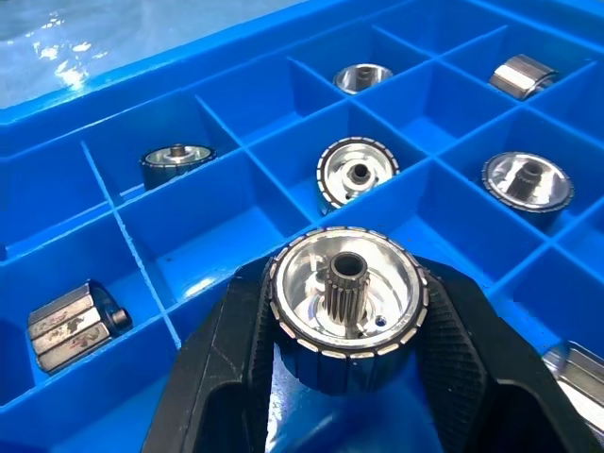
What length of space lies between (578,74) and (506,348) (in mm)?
164

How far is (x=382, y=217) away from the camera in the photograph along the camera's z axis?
15.1 cm

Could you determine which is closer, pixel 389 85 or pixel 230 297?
pixel 230 297

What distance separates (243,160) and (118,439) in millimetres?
108

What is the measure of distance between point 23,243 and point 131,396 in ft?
0.299

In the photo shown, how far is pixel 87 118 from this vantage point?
0.498 feet

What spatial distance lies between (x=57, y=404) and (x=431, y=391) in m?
0.105

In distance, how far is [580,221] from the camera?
0.406ft

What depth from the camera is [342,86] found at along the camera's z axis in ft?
0.641

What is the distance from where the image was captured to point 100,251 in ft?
0.457

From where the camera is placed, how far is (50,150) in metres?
0.151

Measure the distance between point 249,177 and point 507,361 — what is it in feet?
0.396

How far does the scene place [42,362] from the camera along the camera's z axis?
109mm

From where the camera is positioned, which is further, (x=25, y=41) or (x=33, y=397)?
(x=25, y=41)

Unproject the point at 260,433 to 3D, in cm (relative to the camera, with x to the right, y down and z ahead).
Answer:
(-0.7, 3.7, 6.6)

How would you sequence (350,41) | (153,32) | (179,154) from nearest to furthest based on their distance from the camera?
(179,154), (350,41), (153,32)

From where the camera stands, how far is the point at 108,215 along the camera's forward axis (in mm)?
133

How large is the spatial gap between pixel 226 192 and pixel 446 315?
0.109 metres

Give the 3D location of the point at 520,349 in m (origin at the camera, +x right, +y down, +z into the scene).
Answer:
(0.038, 0.021, 0.063)

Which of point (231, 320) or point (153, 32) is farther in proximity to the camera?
point (153, 32)

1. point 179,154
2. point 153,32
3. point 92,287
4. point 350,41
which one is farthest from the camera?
point 153,32

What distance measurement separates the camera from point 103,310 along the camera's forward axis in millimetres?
122

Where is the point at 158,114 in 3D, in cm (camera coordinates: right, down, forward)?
(-6.3, -5.0, 16.8)
